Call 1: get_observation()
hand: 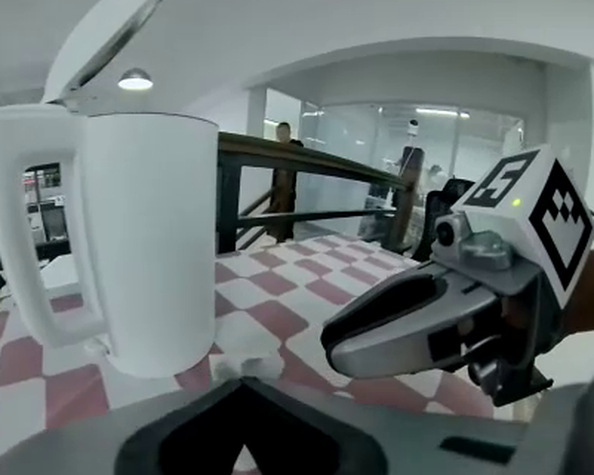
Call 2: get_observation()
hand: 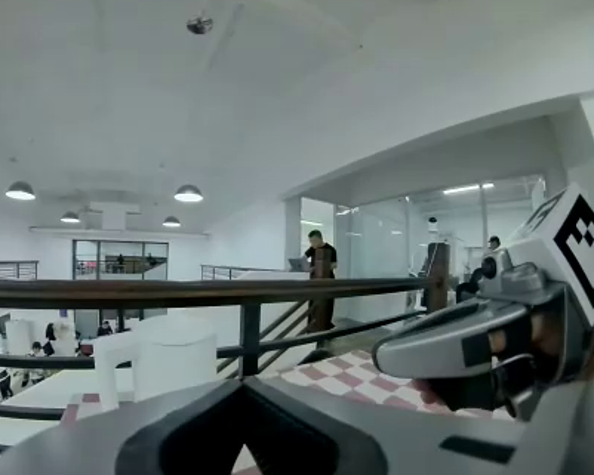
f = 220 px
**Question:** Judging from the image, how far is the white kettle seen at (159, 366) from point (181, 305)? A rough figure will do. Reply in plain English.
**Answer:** The straight-line distance between the white kettle seen at (159, 366) and point (181, 305) is 36 centimeters.

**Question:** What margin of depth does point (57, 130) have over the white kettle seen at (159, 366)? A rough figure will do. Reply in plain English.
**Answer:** Relative to the camera, point (57, 130) is deeper than the white kettle seen at (159, 366) by 203 centimeters.

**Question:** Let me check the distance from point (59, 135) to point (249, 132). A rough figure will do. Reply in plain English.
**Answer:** Measured point to point, point (59, 135) and point (249, 132) are 346 centimeters apart.

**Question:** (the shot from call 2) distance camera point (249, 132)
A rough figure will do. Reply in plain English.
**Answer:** Point (249, 132) appears at a camera distance of 388 centimeters.

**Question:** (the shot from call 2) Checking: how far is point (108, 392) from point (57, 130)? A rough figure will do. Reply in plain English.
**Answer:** The direct distance between point (108, 392) and point (57, 130) works out to 474 centimeters.

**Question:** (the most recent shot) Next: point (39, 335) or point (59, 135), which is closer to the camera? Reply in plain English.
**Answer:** Of point (39, 335) and point (59, 135), the lower depth value goes to point (59, 135).

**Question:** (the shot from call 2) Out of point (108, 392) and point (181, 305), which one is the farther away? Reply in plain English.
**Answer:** Between point (108, 392) and point (181, 305), the more distant from the lens is point (181, 305).

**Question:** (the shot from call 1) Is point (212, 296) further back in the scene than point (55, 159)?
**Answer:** Yes.

